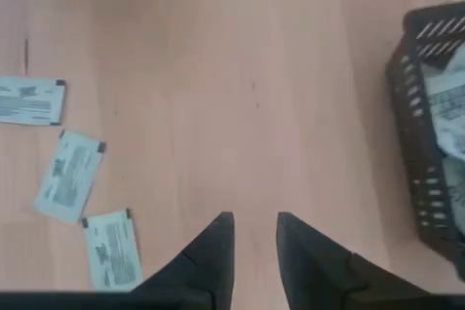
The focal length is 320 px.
forward reach from fingertips to the bin at (416, 146) (inches): 3.7
fingertip-to-bin at (416, 146) lateral offset (inches; use signs: + is right): +4.4
